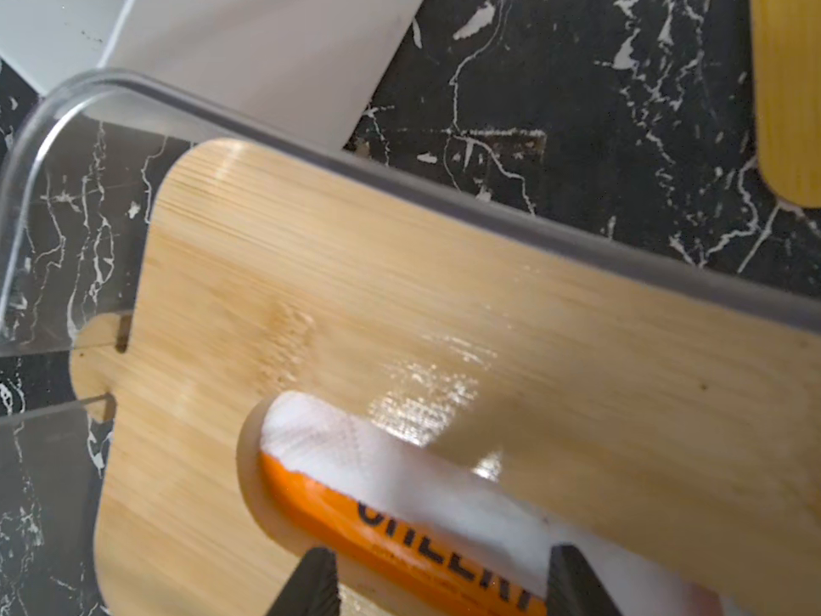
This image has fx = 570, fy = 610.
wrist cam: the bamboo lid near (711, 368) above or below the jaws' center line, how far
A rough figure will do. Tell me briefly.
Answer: Approximately 4 cm up.
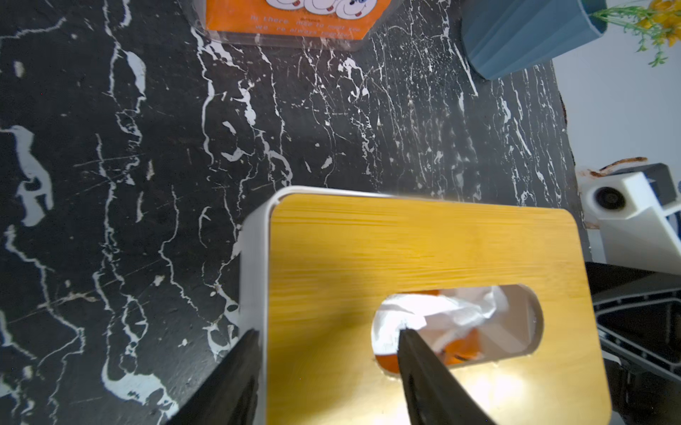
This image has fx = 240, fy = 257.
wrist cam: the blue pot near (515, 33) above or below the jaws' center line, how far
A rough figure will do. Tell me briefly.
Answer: Approximately 14 cm up.
